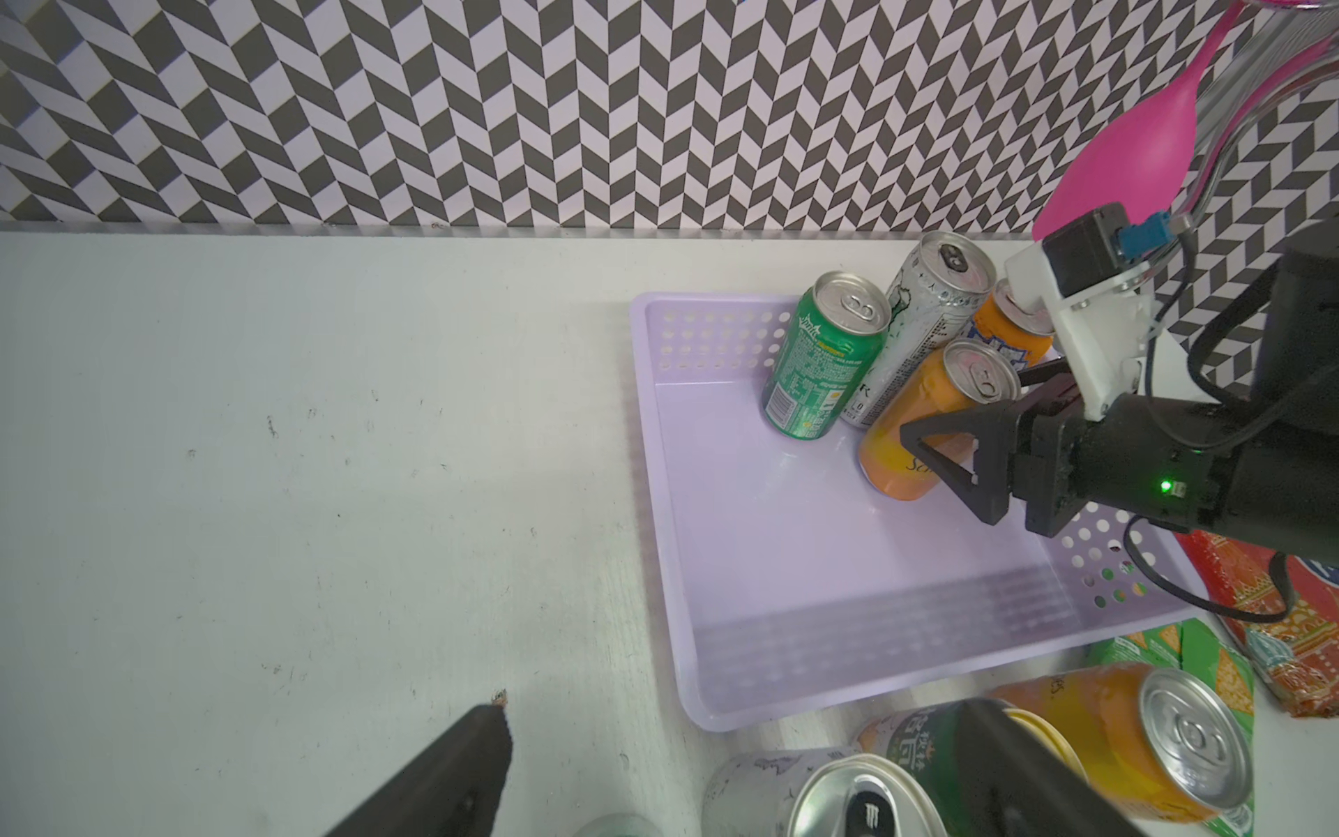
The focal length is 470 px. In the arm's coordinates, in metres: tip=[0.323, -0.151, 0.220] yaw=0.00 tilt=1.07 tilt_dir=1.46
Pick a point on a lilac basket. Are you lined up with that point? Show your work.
Lilac basket: at (798, 566)
Going straight down, the gripper lands at: (637, 758)
Error right in the image ≈ 0.106 m
Error up in the image ≈ 0.111 m
Image right, in the arm's axes = (cos(yaw), sin(yaw)) = (cos(0.00), sin(0.00)) = (1.000, 0.000)
Image up, in the arm's axes = (-sin(yaw), cos(yaw)) = (0.000, 1.000)
Move = error right · image right + error up · image up = 0.106 · (1.000, 0.000) + 0.111 · (0.000, 1.000) = (0.106, 0.111) m
Target = tip + move = (0.323, -0.151) + (0.106, 0.111) = (0.429, -0.040) m
Distance to move = √(0.106² + 0.111²) = 0.153 m
Lined up (within 0.02 m)? 0.153 ≥ 0.02, so no
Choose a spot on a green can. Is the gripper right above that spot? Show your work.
Green can: at (826, 354)
Going straight down, the gripper lands at: (637, 758)
Error right in the image ≈ 0.100 m
Error up in the image ≈ 0.209 m
Image right, in the arm's axes = (cos(yaw), sin(yaw)) = (cos(0.00), sin(0.00)) = (1.000, 0.000)
Image up, in the arm's axes = (-sin(yaw), cos(yaw)) = (0.000, 1.000)
Move = error right · image right + error up · image up = 0.100 · (1.000, 0.000) + 0.209 · (0.000, 1.000) = (0.100, 0.209) m
Target = tip + move = (0.323, -0.151) + (0.100, 0.209) = (0.423, 0.058) m
Distance to move = √(0.100² + 0.209²) = 0.232 m
Lined up (within 0.02 m)? 0.232 ≥ 0.02, so no
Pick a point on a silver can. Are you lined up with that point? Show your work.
Silver can: at (920, 311)
Going straight down, the gripper lands at: (637, 758)
Error right in the image ≈ 0.155 m
Error up in the image ≈ 0.228 m
Image right, in the arm's axes = (cos(yaw), sin(yaw)) = (cos(0.00), sin(0.00)) = (1.000, 0.000)
Image up, in the arm's axes = (-sin(yaw), cos(yaw)) = (0.000, 1.000)
Move = error right · image right + error up · image up = 0.155 · (1.000, 0.000) + 0.228 · (0.000, 1.000) = (0.155, 0.228) m
Target = tip + move = (0.323, -0.151) + (0.155, 0.228) = (0.478, 0.077) m
Distance to move = √(0.155² + 0.228²) = 0.276 m
Lined up (within 0.02 m)? 0.276 ≥ 0.02, so no
